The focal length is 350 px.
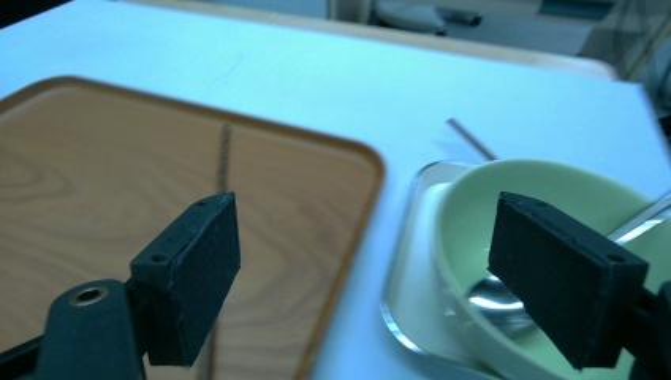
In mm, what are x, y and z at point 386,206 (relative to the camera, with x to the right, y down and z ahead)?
(39, 13, 255)

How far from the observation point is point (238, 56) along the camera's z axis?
0.421 m

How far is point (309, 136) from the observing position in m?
0.300

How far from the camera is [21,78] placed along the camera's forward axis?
38.7cm

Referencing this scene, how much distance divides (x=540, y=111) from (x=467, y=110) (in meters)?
0.072

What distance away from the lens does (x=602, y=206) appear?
18.6 cm

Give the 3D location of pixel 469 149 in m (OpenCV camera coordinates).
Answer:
(0.117, -0.035, 0.299)

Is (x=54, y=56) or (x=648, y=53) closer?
(x=54, y=56)

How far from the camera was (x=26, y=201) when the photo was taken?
255 millimetres

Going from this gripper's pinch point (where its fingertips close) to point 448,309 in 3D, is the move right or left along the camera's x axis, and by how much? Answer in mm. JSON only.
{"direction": "right", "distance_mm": 46}

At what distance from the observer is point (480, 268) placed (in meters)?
0.204

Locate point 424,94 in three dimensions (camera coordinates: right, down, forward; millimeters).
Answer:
(95, -100, 360)

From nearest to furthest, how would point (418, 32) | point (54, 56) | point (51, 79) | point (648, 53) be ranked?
1. point (51, 79)
2. point (54, 56)
3. point (648, 53)
4. point (418, 32)

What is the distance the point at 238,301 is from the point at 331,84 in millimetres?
255

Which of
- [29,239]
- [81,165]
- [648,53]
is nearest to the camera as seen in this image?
[29,239]

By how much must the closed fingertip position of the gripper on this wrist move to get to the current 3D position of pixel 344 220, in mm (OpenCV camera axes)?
(-2, 16, 131)

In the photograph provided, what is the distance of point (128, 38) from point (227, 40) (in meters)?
0.134

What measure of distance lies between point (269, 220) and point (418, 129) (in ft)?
0.541

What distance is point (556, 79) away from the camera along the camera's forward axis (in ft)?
1.252

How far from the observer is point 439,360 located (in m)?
0.173

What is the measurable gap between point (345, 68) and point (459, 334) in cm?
31.5

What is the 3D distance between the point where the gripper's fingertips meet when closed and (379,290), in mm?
113

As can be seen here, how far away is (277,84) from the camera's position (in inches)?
14.74

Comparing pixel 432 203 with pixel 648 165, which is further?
pixel 648 165

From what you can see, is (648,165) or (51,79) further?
(51,79)

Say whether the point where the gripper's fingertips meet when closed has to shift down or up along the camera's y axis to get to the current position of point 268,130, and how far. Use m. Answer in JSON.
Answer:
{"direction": "up", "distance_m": 0.060}
